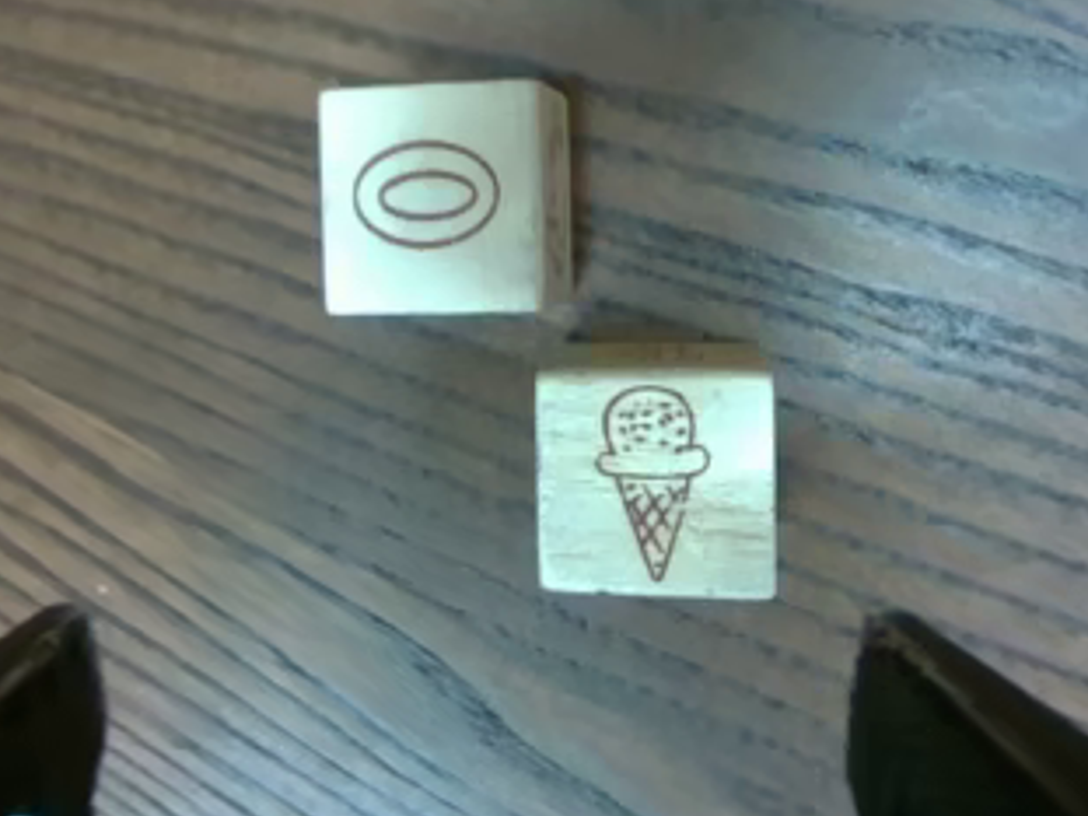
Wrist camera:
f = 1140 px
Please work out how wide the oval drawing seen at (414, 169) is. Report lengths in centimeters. About 1.9 centimeters across.
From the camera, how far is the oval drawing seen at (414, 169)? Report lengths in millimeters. Close to 149 millimeters.
